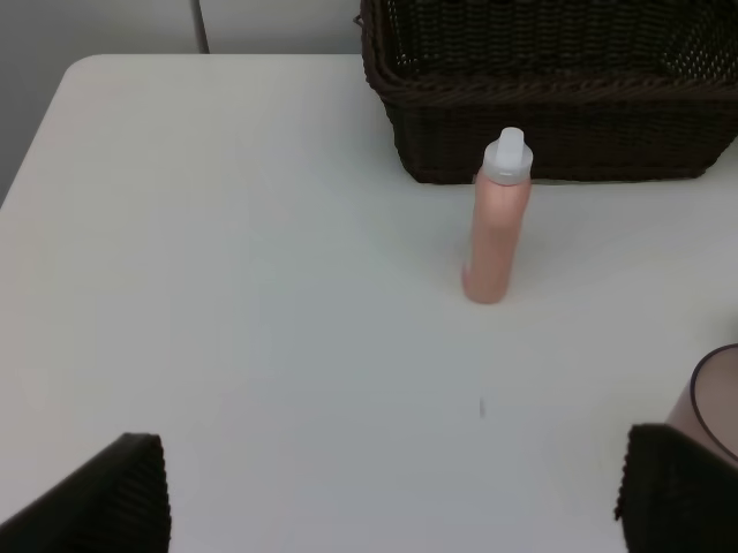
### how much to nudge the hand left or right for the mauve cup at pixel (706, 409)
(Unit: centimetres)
Right 14.9cm.

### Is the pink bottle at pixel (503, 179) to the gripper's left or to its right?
Right.

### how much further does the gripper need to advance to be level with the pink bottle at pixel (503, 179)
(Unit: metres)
0.281m.

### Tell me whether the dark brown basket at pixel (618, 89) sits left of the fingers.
No.

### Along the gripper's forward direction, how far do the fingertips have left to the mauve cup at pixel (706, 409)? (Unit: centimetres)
17.2cm.

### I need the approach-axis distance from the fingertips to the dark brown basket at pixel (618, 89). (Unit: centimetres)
36.7cm.

